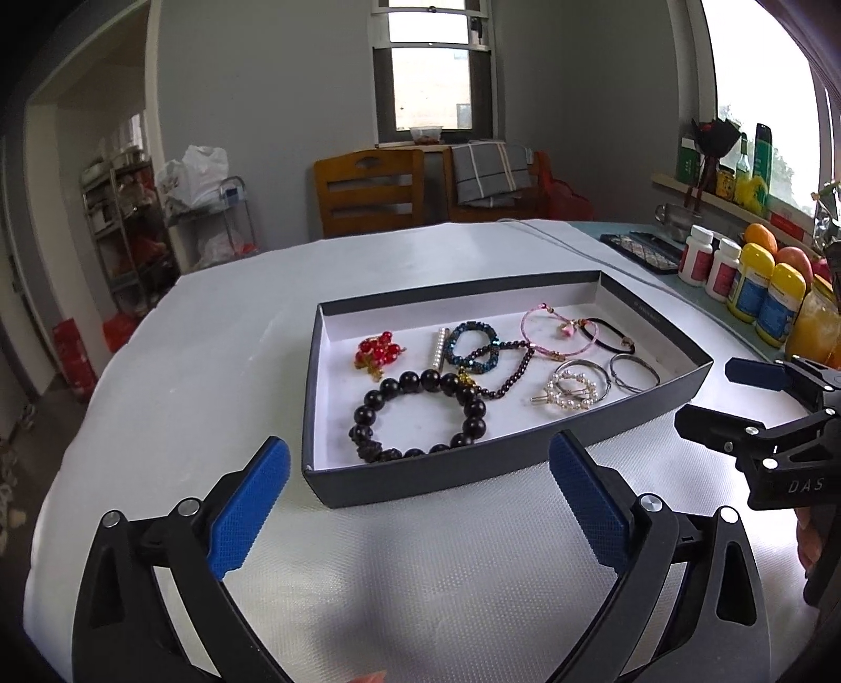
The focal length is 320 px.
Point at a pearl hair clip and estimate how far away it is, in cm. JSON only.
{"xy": [570, 391], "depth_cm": 21.8}
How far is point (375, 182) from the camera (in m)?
1.118
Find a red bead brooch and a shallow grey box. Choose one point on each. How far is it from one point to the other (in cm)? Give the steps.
Red bead brooch: at (376, 351), depth ≈ 24.2 cm
Shallow grey box: at (531, 452), depth ≈ 16.4 cm
Offset in the image plane ≈ 10.9 cm
Depth offset = 24.2 − 16.4 = 7.8 cm
Straight-line distance = √(offset in the image plane² + depth offset²) = √(10.9² + 7.8²) = 13.4 cm
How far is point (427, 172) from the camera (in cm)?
108.2
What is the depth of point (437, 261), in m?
0.435
